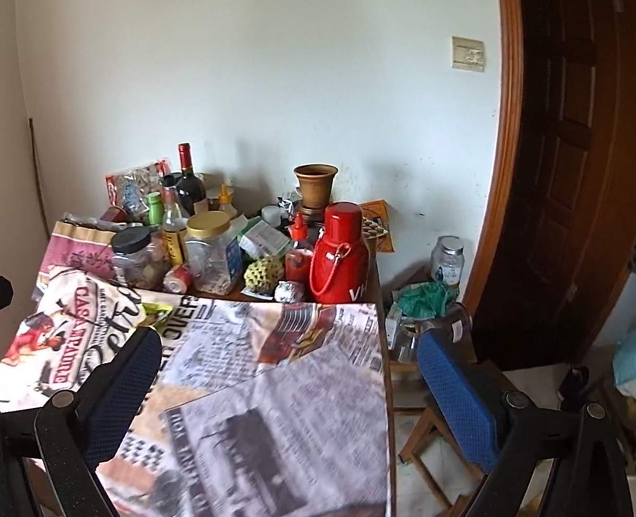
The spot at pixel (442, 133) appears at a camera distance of 0.74 m.
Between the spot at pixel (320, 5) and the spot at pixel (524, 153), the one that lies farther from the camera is the spot at pixel (524, 153).
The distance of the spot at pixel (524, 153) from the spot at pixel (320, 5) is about 1.45 m.
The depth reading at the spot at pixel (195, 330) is 0.56 m.
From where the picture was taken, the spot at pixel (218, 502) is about 0.30 m away.
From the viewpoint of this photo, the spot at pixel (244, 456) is 0.36 m away.
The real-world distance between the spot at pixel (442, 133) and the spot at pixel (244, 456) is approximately 0.81 m.
